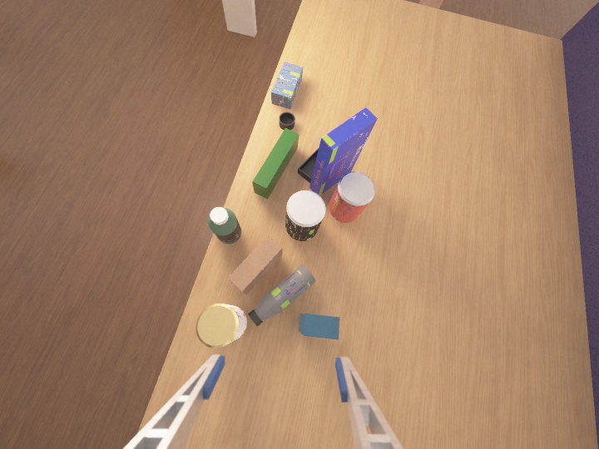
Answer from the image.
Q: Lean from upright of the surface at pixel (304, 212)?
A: 90°
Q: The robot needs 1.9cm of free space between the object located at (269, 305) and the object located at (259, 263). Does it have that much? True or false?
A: true
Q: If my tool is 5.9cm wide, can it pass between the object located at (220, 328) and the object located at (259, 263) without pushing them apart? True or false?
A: false
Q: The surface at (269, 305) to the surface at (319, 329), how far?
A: 12.2cm
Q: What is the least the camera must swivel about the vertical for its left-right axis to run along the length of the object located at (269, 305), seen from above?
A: 40°
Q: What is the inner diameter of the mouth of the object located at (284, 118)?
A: 3.5cm
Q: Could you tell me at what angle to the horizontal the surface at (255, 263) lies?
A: 0°
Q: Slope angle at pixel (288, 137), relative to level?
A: 0°
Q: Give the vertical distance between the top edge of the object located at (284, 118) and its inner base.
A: 1.8cm
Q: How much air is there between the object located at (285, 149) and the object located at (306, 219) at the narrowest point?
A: 6.3cm
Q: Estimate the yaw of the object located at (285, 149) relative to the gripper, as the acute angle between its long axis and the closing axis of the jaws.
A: 65°
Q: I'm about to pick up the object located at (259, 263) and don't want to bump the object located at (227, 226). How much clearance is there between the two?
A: 5.6cm
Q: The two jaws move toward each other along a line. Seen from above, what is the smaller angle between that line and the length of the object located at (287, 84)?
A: 75°
